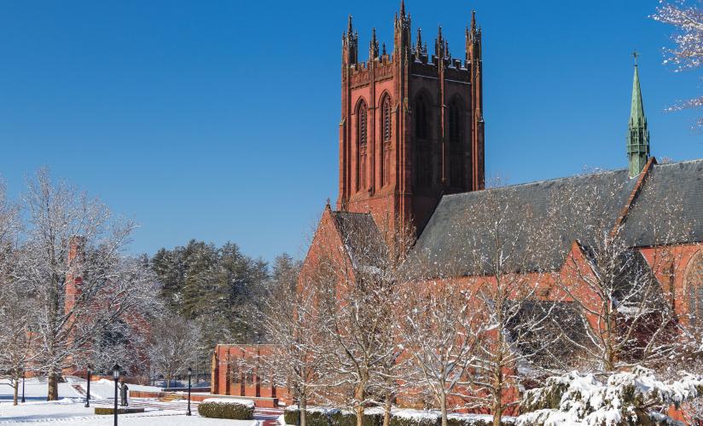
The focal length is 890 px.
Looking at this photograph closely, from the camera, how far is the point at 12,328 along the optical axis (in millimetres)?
50844

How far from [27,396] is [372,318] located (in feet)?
111

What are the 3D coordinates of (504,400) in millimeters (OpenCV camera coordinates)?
(6499, 7983, 37938)

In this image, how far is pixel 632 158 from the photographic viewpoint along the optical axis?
46688 mm

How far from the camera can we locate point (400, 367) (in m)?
34.9

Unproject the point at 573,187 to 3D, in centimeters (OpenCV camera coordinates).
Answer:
(1183, -139, 4759)

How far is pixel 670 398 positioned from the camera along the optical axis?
19078 mm

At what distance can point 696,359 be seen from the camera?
28.9 metres

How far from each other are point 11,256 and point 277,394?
72.5 ft

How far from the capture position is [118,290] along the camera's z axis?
5219cm

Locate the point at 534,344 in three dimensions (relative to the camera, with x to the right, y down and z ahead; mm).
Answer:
(7664, 5520, 37438)

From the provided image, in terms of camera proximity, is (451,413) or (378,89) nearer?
(451,413)

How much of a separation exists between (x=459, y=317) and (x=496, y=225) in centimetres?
433

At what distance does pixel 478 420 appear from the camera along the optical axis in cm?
3366

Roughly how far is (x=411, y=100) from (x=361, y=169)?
5.74 m

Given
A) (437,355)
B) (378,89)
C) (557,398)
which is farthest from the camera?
(378,89)

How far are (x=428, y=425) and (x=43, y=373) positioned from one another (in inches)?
1025

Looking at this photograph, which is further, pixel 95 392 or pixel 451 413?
pixel 95 392

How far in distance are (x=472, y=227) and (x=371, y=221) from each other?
8.70 m

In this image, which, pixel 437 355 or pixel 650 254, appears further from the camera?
pixel 650 254

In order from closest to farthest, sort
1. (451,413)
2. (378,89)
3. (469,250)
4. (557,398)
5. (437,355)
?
(557,398) < (437,355) < (451,413) < (469,250) < (378,89)

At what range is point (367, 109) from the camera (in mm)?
59938

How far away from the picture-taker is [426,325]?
3284 cm
